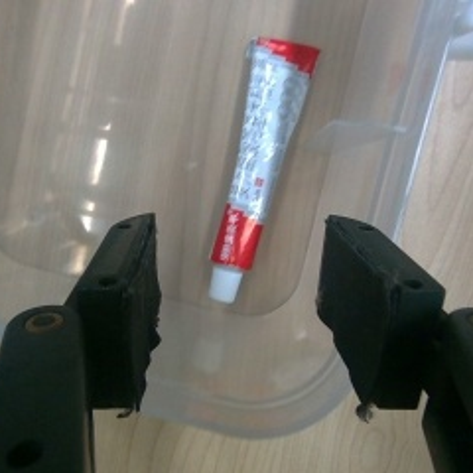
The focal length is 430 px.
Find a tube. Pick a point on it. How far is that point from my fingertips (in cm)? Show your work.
Where the fingertips would meet: pixel (239, 261), depth: about 11.2 cm
Tube: pixel (282, 60), depth: about 20.3 cm
Forward = object depth - fingertip depth = 20.3 - 11.2 = 9.1 cm
Right of the fingertips: about 2.9 cm
Down from the fingertips: about -9.1 cm
Straight-line distance = sqrt(forward^2 + right^2 + down^2) = sqrt(9.1^2 + 2.9^2 + (-9.1)^2) = 13.2 cm
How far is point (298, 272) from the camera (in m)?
0.226
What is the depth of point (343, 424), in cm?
23.4
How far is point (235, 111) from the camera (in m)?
0.218
